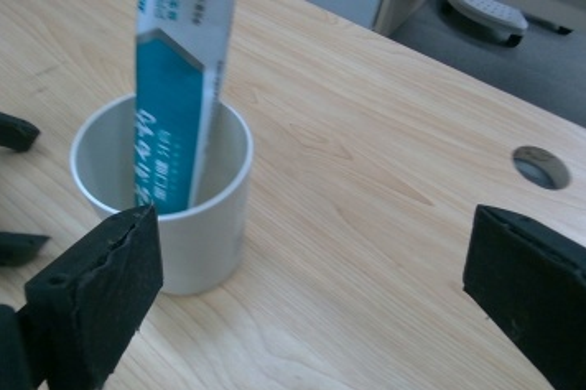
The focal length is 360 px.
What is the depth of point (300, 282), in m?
0.227
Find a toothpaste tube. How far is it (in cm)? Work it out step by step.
Position in the image: (181, 37)
Edge pixels: (138, 105), (215, 107)
Apparent size = √((215 - 138)² + (107 - 105)²) = 77 px
Physical size ≈ 3.3 cm
Distance = focal length · physical size / apparent size = 360 · 3.3 / 77 = 15.4 cm
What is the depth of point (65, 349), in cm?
6.0
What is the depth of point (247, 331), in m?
0.207
